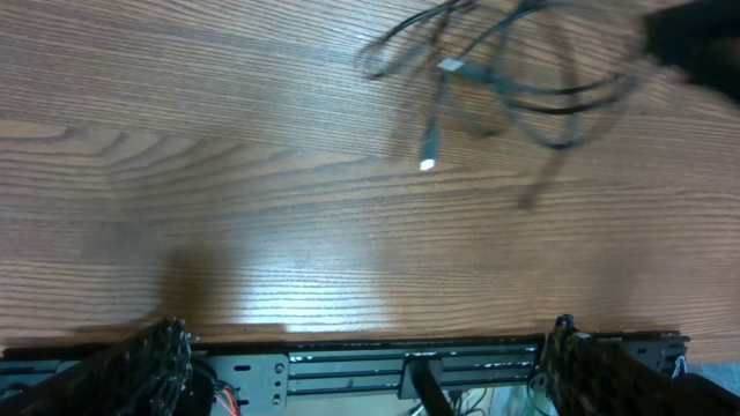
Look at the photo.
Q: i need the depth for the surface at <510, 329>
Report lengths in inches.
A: The depth is 18.5 in.
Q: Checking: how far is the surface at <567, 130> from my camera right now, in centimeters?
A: It's about 41.4 cm away.
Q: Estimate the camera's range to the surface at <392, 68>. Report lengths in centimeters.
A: It's roughly 35.4 cm from the lens.
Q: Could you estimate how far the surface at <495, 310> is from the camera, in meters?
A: 0.456 m, roughly.
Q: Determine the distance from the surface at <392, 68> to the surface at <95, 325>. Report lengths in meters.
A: approx 0.371 m
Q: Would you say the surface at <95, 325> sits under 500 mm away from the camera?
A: Yep
